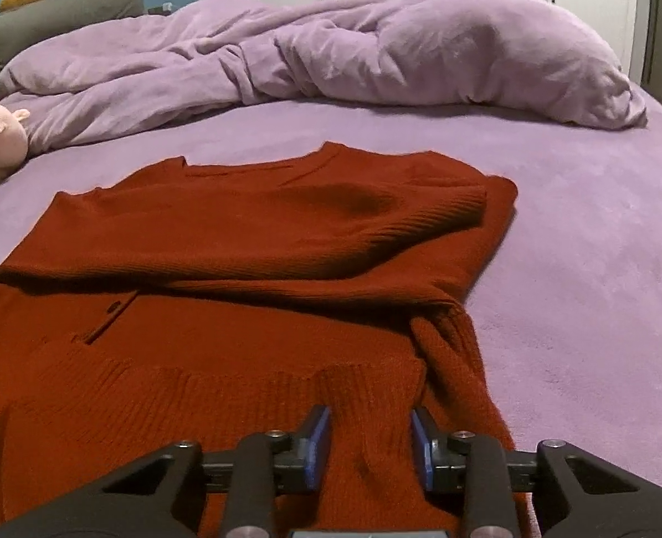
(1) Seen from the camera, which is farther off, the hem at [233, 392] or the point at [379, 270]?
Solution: The point at [379, 270] is the more distant one.
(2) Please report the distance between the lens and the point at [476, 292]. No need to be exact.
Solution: Looks like 8 in.
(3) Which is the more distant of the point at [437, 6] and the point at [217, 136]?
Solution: The point at [217, 136] is farther.
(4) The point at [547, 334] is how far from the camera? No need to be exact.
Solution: I'd say 7 in.
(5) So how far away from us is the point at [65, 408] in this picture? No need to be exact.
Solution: Roughly 6 in from the viewpoint.
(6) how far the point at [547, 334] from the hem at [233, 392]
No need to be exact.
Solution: It comes to 6 in.
